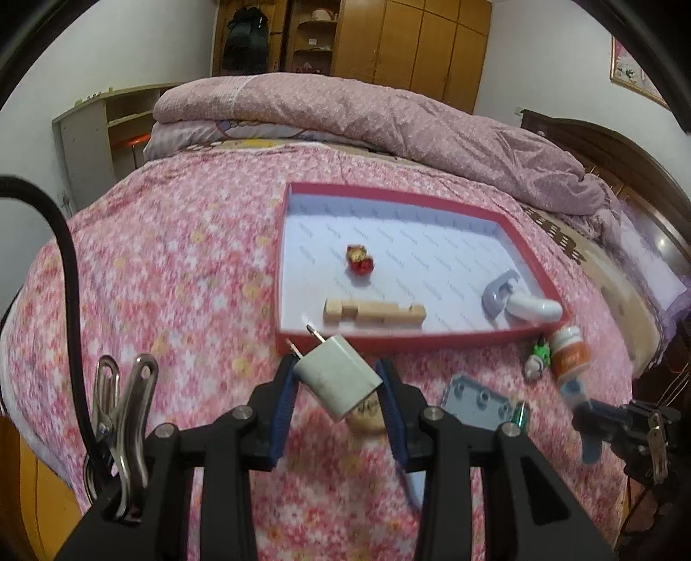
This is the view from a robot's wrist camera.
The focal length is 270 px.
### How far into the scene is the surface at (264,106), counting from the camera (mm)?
Looks like 549 millimeters.

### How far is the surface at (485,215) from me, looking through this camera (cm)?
Its depth is about 29.5 centimeters.

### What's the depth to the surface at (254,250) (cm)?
The surface at (254,250) sits about 21.8 centimeters away.

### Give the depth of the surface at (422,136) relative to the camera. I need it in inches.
23.8 inches or so.

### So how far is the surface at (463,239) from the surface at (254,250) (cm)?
I'd say 23.4 centimeters.

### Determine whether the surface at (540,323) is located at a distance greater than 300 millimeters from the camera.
no

